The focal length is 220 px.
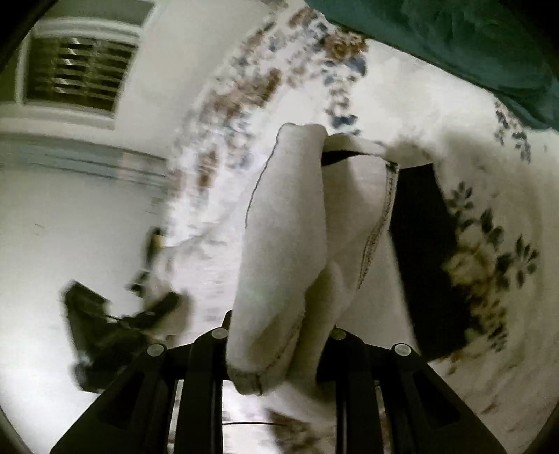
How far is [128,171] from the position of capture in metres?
1.64

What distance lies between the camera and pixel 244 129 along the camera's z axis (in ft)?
2.00

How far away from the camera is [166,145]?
1.67m

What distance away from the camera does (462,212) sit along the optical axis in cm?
20.7

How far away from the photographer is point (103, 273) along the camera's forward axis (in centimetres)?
148.1

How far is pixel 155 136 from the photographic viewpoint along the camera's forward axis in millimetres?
1530

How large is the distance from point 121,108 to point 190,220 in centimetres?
133.4

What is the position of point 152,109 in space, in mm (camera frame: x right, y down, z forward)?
(-980, -1010, 1250)

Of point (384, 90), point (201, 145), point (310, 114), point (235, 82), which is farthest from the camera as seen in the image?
point (201, 145)

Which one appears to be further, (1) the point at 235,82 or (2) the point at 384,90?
(1) the point at 235,82

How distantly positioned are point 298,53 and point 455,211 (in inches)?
23.52

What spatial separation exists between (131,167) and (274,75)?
1721 millimetres

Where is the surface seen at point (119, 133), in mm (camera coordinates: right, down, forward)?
(-1397, -921, 1349)

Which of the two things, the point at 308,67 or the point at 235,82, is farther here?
the point at 235,82

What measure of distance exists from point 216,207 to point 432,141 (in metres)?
0.62

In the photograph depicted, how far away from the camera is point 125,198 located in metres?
1.78

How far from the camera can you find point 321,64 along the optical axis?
0.41 m
